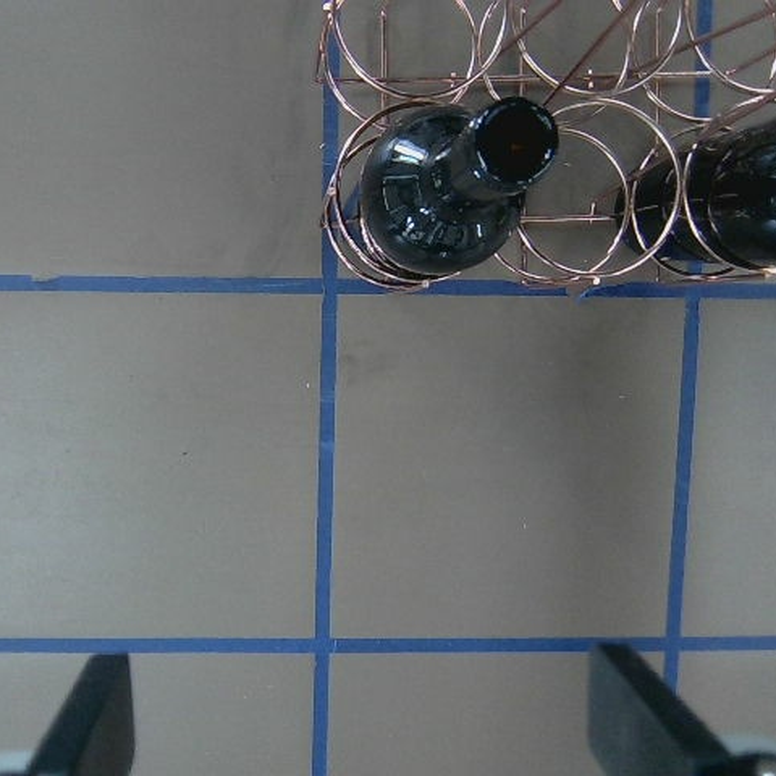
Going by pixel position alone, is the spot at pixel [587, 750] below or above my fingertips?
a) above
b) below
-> b
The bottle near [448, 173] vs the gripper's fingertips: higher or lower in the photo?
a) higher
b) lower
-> a
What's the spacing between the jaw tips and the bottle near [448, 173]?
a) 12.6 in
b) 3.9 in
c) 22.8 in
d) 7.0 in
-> d
